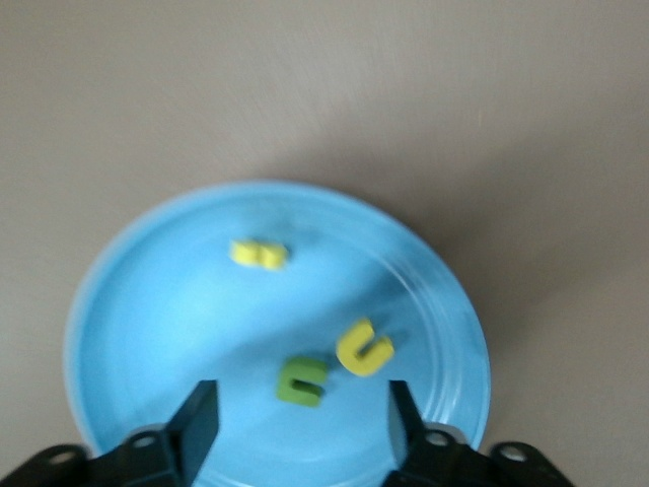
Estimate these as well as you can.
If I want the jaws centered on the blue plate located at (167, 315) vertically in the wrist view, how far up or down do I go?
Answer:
Jog 0.025 meters up.
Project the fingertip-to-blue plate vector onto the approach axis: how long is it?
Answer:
That'd be 0.038 meters.
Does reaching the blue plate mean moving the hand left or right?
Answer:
Left!
